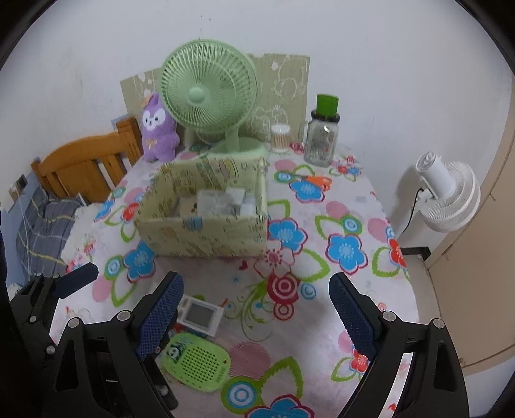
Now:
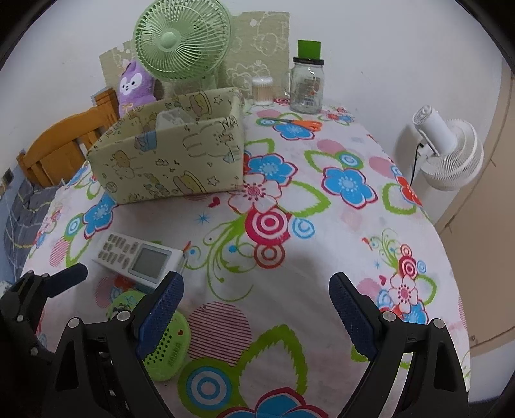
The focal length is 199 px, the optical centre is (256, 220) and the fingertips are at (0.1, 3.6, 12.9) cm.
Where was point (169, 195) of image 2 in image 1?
[206, 256]
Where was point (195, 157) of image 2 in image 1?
[232, 237]
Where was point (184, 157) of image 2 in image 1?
[223, 237]
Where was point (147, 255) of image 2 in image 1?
[197, 309]
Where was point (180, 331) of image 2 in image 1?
[225, 361]
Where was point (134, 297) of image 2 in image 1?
[188, 338]
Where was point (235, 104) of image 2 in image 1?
[262, 186]
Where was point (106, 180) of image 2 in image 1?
[150, 240]
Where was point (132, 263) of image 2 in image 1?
[185, 315]
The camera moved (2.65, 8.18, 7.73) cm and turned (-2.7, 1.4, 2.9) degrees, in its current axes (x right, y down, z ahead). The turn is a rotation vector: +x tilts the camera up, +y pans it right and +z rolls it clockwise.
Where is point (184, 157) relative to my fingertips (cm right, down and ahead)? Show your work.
Same point in image 1: (223, 237)
Lens distortion: too large to triangulate
Estimated depth ~ 19.7 cm
Right of the camera ~ -7.8 cm
Down from the camera ~ -6.8 cm
Offset = (right, down, depth) - fingertips = (-7.8, -6.8, 19.7) - (0.1, 3.6, 12.9) = (-7.9, -10.4, 6.8) cm
Would the fingertips close on that exact spot? no
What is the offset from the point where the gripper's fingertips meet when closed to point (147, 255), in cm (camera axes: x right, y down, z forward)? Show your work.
Same point in image 1: (197, 309)
Lens distortion: too large to triangulate
Estimated depth ~ 17.4 cm
Right of the camera ~ -10.8 cm
Down from the camera ~ 3.5 cm
Offset = (right, down, depth) - fingertips = (-10.8, 3.5, 17.4) - (0.1, 3.6, 12.9) = (-10.9, -0.1, 4.5) cm
Would the fingertips close on that exact spot? no
